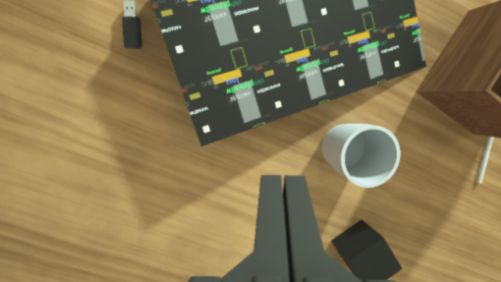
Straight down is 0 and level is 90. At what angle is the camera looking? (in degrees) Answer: 12
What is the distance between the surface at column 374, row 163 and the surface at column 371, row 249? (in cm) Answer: 7.2
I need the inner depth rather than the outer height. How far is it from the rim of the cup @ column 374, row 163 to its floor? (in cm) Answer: 4.2
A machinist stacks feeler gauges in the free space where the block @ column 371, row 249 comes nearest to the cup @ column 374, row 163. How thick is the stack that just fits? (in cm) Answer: 5.2
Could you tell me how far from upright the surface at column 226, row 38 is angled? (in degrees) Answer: 80
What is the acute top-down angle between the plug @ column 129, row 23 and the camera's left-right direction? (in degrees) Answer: 90
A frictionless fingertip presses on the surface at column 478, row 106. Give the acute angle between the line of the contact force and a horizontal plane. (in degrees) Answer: 0
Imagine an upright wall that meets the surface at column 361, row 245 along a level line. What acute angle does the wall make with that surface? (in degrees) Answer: 1
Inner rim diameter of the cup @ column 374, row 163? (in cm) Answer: 4.3
